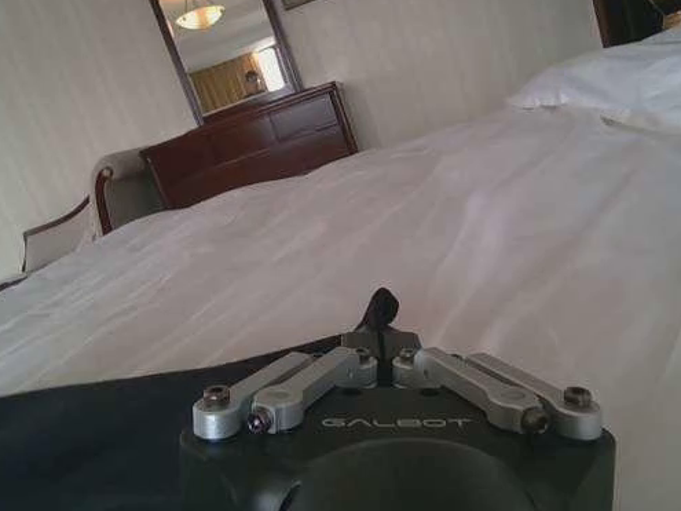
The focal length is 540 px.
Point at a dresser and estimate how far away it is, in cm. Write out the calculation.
Location: (249, 143)
Edge pixels: (150, 173), (346, 118)
Apparent size = √((346 - 150)² + (173 - 118)²) = 204 px
Real size ≈ 115.2 cm
Distance = focal length × real size / apparent size = 540 × 115.2 / 204 = 304.9 cm
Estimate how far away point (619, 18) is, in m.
3.055
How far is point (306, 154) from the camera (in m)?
2.970
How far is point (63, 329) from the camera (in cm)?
60.1
